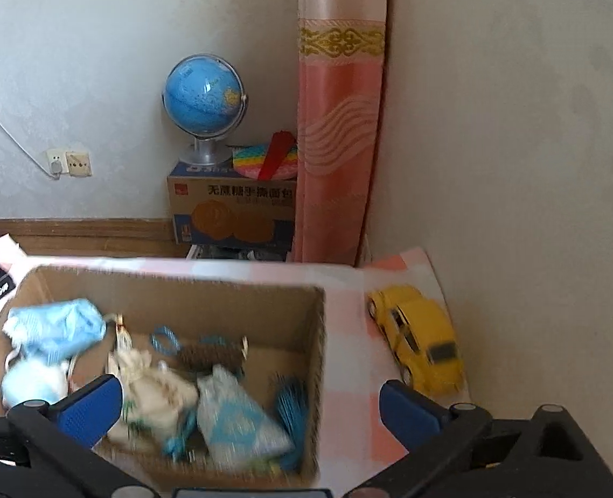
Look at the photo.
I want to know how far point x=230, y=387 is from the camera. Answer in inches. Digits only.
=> 9
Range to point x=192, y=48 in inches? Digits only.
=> 39
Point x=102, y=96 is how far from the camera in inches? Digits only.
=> 41
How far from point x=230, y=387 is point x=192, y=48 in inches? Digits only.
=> 40
